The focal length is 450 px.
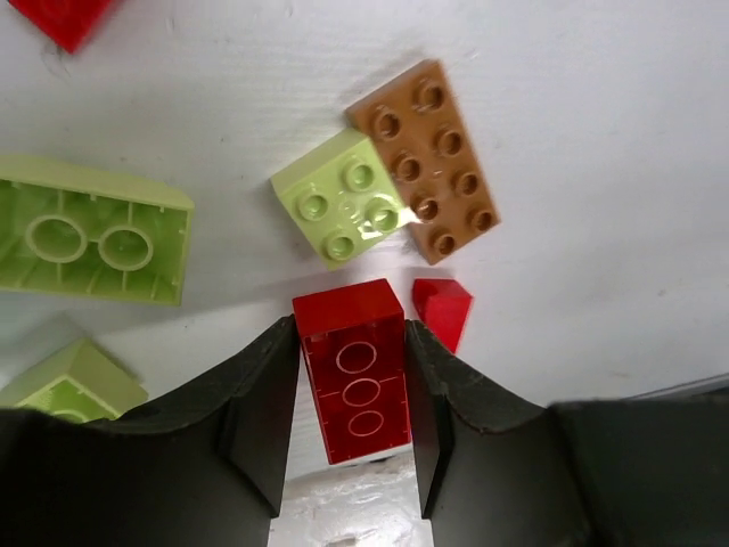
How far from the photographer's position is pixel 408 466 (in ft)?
0.76

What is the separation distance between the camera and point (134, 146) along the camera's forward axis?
0.13 m

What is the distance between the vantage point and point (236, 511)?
3.00 inches

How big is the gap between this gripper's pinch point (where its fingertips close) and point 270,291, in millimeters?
34

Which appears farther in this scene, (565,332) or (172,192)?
(565,332)

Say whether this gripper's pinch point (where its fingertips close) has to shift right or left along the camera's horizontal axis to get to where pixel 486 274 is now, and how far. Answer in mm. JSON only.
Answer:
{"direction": "right", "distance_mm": 56}

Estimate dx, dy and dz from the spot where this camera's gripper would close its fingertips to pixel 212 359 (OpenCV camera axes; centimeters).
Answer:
(-5.3, 1.4, 1.9)

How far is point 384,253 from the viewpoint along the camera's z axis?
6.67 inches

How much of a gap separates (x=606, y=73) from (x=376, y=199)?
10.2 centimetres

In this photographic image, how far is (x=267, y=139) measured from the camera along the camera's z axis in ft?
0.45

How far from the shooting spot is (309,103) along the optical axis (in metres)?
0.14

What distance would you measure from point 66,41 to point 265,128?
2.06 inches

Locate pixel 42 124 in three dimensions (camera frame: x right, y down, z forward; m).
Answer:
(-0.088, -0.042, 0.119)

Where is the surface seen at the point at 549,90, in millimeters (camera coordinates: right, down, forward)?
(65, -68, 158)

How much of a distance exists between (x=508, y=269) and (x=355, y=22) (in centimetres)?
11.4

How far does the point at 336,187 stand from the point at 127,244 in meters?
0.06

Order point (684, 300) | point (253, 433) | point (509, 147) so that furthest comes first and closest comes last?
1. point (684, 300)
2. point (509, 147)
3. point (253, 433)

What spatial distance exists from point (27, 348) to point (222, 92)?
4.15 inches

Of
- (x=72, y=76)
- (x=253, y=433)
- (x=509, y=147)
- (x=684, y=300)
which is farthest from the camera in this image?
(x=684, y=300)

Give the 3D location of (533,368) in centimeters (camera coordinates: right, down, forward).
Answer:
(8.5, 4.5, 22.7)

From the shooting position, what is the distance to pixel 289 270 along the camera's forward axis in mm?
161

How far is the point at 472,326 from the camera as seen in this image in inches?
7.89

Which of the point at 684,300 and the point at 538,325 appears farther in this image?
the point at 684,300

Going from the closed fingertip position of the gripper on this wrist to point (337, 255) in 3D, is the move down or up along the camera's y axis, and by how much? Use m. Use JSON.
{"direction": "up", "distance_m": 0.024}

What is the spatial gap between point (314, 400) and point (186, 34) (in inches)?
4.44

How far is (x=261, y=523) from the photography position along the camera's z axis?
9.2cm
